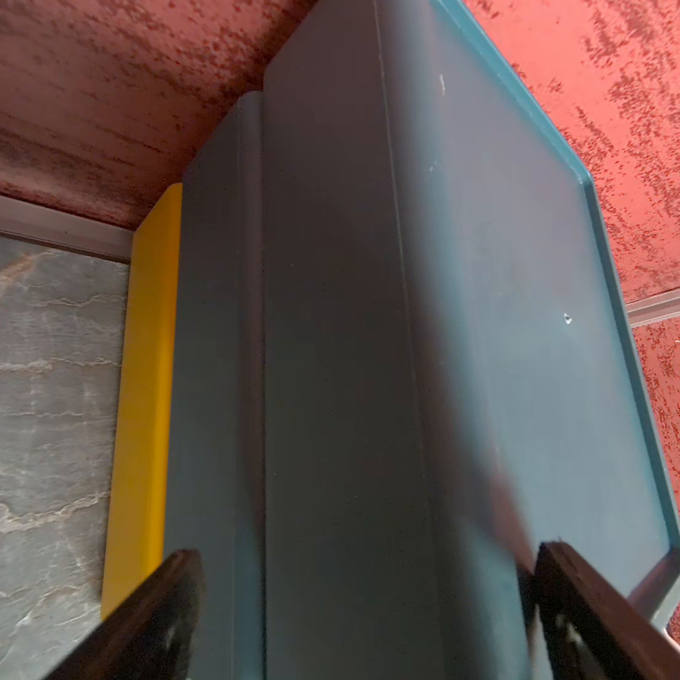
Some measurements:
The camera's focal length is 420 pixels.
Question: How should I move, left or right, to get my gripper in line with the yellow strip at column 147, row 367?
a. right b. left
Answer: b.

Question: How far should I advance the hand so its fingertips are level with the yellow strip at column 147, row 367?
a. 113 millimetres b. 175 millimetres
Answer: a.

